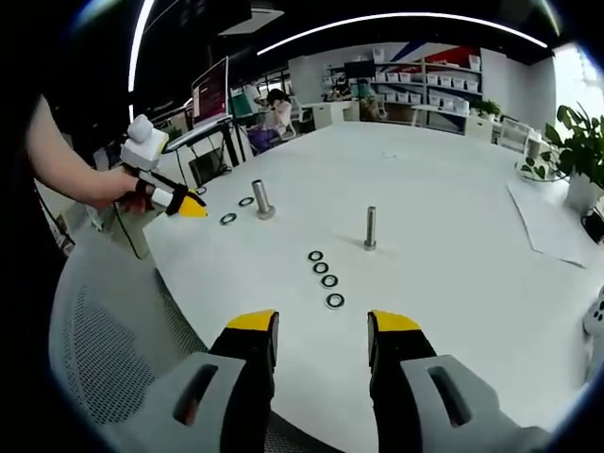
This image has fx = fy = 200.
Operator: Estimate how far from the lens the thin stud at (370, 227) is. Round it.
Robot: Close to 24 cm.
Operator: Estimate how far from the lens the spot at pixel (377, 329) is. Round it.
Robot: Close to 9 cm.
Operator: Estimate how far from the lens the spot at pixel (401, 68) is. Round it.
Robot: Close to 336 cm.
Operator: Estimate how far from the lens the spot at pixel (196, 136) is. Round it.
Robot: Close to 53 cm.
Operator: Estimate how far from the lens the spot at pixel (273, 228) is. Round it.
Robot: Close to 32 cm.
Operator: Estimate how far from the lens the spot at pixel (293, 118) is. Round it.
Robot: Close to 332 cm.
